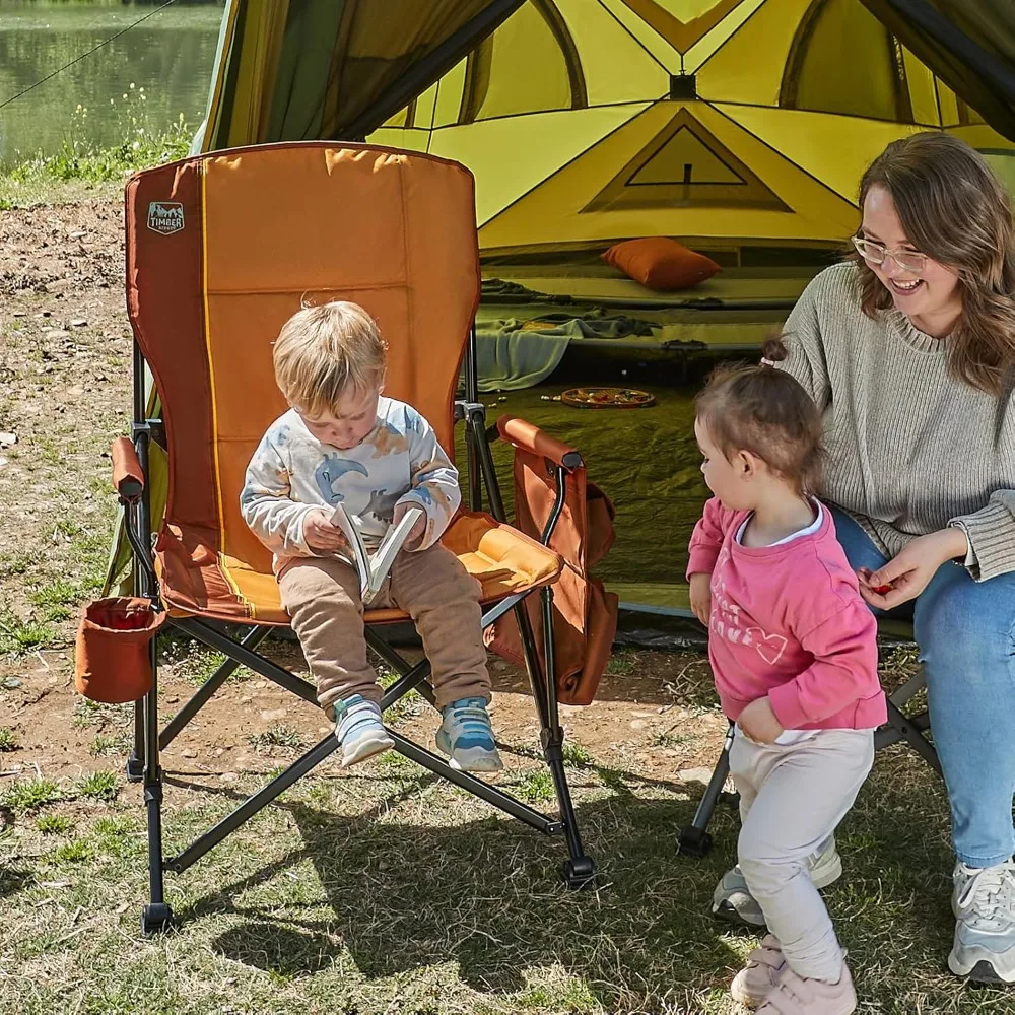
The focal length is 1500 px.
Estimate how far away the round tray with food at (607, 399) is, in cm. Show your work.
Edges: (559, 398), (655, 398)
Actual span ≈ 28.9 cm
Span in the image = 655 - 559 = 96 px
Depth = focal length * actual span / span in the image = 1500 * 28.9 / 96 = 451.6 cm
